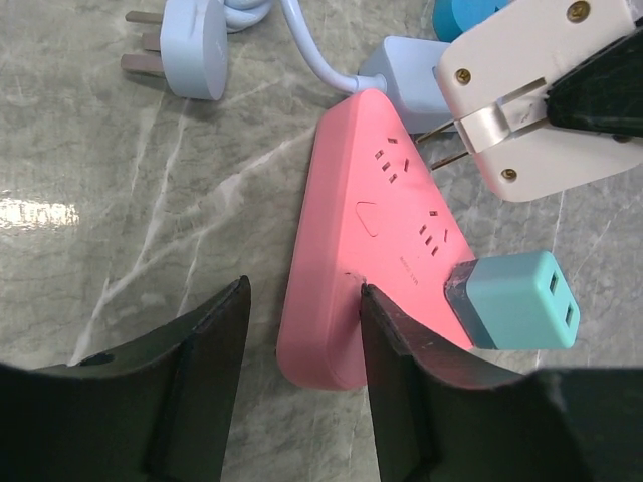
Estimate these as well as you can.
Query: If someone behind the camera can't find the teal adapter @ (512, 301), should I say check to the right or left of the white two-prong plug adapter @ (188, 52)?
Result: Right.
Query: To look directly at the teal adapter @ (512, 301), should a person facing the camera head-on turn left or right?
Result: Left.
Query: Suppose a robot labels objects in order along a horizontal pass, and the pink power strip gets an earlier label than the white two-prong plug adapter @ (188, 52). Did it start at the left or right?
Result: Right.
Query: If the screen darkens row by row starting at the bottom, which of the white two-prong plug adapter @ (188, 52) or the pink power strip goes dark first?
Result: The pink power strip.
